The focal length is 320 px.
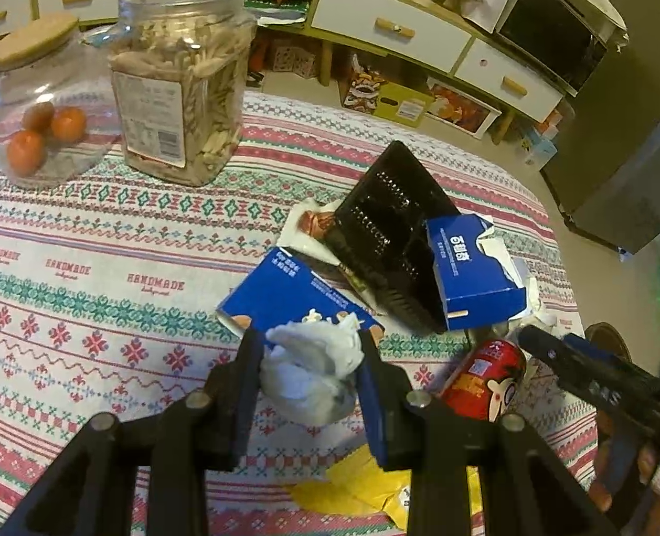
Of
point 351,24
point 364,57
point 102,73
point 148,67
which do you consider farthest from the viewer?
point 364,57

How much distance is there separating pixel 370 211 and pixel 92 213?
0.212m

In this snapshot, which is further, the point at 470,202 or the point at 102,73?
the point at 470,202

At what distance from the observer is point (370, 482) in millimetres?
152

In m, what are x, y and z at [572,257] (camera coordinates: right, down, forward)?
(0.914, -0.030, 0.959)

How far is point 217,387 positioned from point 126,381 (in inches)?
4.66

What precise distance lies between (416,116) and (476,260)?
86.9 centimetres

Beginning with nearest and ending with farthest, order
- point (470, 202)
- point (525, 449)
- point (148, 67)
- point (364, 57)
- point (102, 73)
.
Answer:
point (525, 449)
point (148, 67)
point (102, 73)
point (470, 202)
point (364, 57)

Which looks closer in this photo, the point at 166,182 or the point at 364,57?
the point at 166,182

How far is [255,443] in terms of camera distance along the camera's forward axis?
160 mm

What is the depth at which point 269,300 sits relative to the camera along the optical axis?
179 mm

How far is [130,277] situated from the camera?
0.181 metres

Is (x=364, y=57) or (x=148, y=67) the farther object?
(x=364, y=57)

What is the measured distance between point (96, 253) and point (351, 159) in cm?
23.6

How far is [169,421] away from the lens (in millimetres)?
62

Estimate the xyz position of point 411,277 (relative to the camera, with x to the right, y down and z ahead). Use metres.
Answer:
(0.056, 0.006, 0.219)

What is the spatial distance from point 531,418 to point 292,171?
1.016 feet

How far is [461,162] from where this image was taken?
365mm

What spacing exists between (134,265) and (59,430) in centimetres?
12.2

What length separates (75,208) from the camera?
0.186m

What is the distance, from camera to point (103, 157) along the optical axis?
214 mm

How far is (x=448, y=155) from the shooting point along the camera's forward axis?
365mm

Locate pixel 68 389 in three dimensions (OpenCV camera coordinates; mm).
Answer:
(-153, 75, 135)
